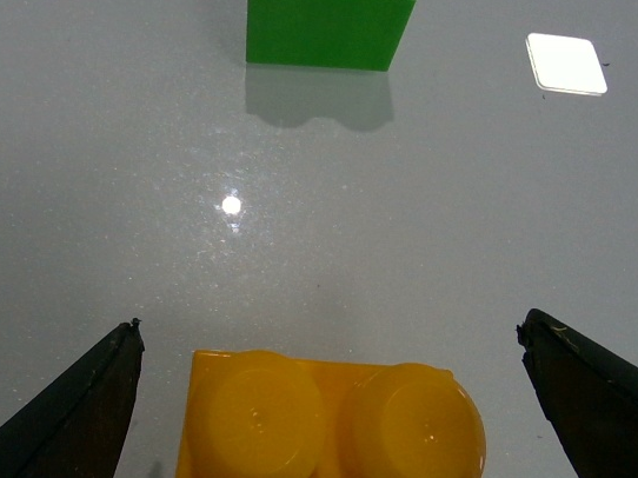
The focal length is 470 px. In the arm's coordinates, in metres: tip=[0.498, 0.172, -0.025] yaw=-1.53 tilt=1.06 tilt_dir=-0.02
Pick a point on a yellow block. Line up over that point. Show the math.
Yellow block: pixel (330, 423)
Spot straight below the gripper: (282, 374)
Gap right in the picture ≈ 0.002 m
Gap up in the picture ≈ -0.021 m
Picture right, in the arm's axes = (cos(yaw), sin(yaw)) = (cos(-1.53), sin(-1.53)) = (0.041, -0.999)
Picture up, in the arm's axes = (-sin(yaw), cos(yaw)) = (0.999, 0.041)
Move = gap right × picture right + gap up × picture up = 0.002 × (0.041, -0.999) + (-0.021) × (0.999, 0.041) = (-0.021, -0.003) m
New position = tip + move = (0.498, 0.172) + (-0.021, -0.003) = (0.477, 0.169) m
Length of the move = √((-0.021)² + (-0.003)²) = 0.021 m
Already lined up (within 0.02 m)? 0.021 ≥ 0.02, so no
